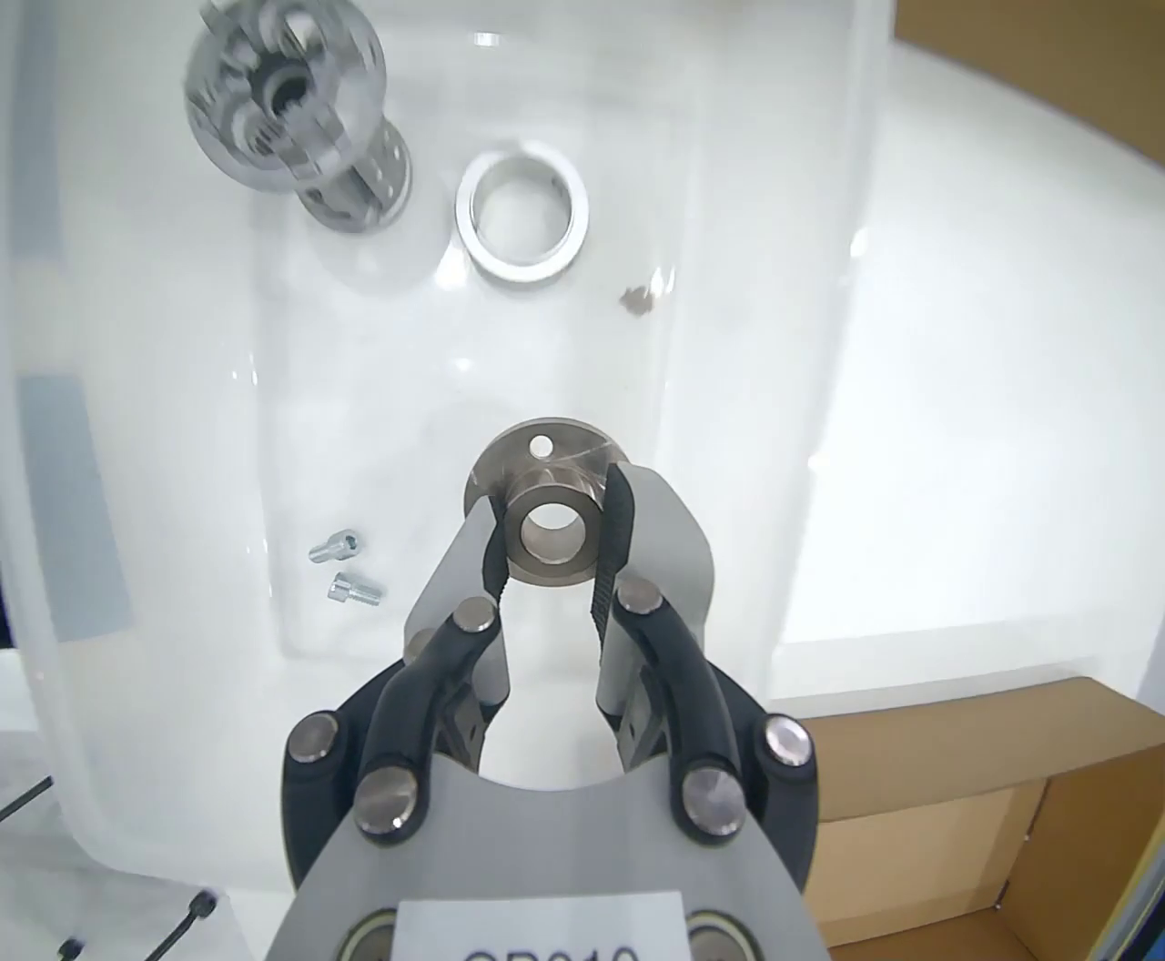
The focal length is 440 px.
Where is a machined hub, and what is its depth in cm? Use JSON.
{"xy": [291, 128], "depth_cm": 11.3}
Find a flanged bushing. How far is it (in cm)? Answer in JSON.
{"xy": [545, 451], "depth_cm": 12.7}
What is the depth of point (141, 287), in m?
0.168
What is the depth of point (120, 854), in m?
0.213
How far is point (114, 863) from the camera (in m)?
0.214
